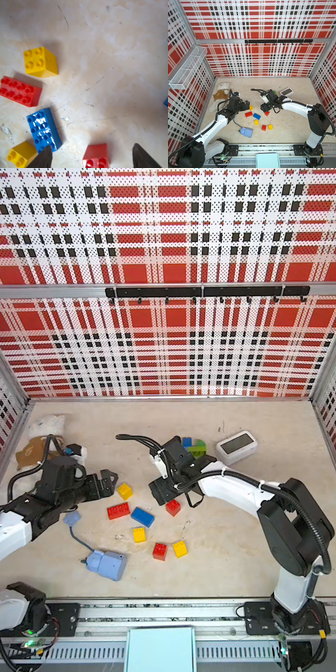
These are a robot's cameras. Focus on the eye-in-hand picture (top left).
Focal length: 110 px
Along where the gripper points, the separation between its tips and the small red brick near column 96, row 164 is 0.017 m.
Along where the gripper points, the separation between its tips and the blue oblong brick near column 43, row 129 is 0.057 m.
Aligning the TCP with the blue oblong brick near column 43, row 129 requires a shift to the left.
